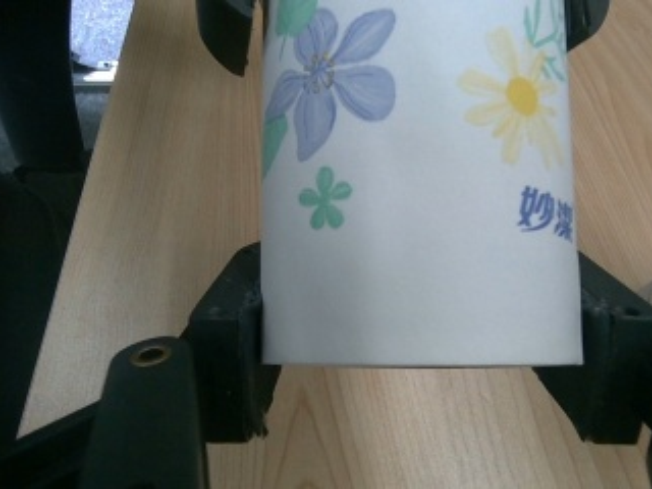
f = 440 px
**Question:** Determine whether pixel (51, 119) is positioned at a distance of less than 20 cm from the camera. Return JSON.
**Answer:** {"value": false}

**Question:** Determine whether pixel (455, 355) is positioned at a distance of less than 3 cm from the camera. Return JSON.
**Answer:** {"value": false}

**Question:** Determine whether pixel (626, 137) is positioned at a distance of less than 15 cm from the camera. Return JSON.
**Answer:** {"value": false}

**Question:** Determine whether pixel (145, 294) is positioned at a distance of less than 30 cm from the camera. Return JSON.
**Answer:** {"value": true}

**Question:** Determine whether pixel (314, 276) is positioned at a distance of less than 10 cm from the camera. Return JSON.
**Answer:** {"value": true}

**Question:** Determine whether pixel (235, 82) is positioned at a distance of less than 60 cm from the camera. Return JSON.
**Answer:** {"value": true}

